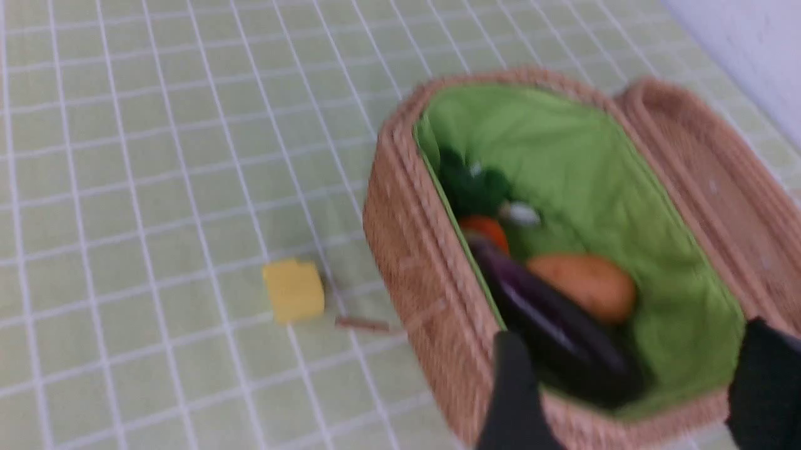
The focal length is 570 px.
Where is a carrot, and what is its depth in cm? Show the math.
Position in the image: (479, 224)
Edge pixels: (463, 216), (506, 240)
Size in the image = √((506 - 463)² + (240 - 216)²) = 49 px
Physical size ≈ 3.5 cm
Distance from the camera = focal length · physical size / size in the image = 570 · 3.5 / 49 = 40.7 cm
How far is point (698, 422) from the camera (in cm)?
26.6
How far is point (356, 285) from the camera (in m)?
0.428
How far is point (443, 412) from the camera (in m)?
0.380
